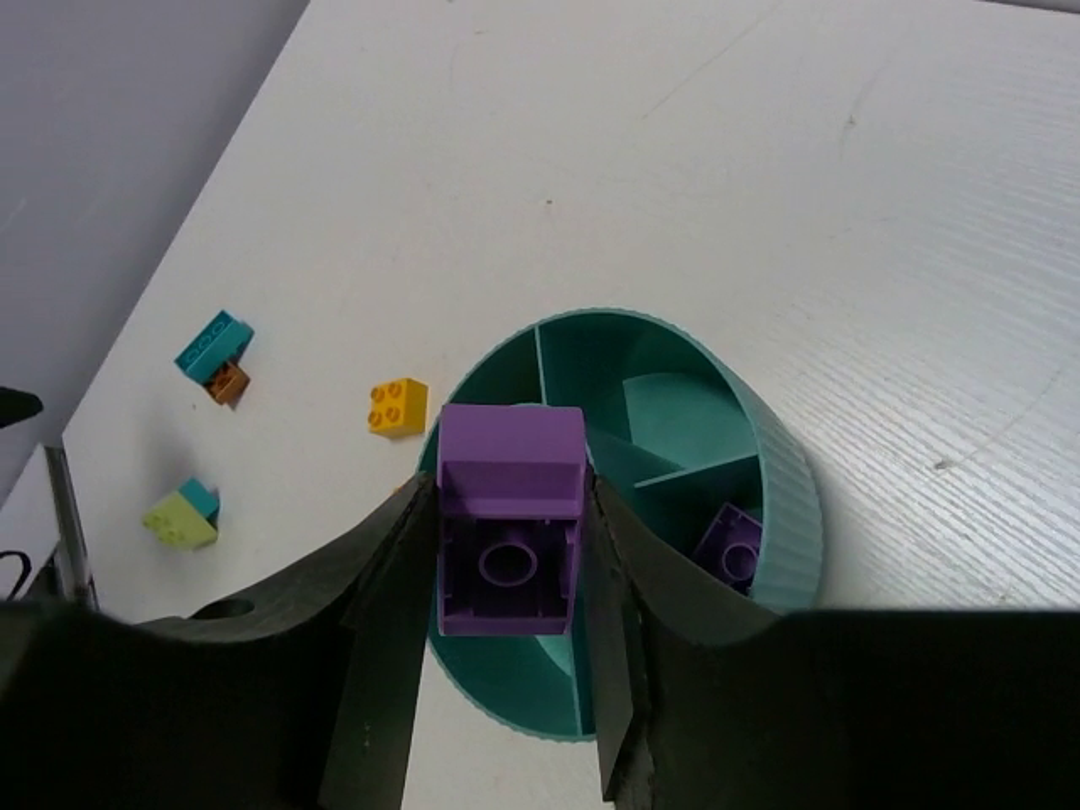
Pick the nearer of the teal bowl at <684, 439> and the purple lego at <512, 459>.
The purple lego.
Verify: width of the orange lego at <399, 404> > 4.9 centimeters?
No.
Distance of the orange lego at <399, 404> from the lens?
41.5 centimeters.
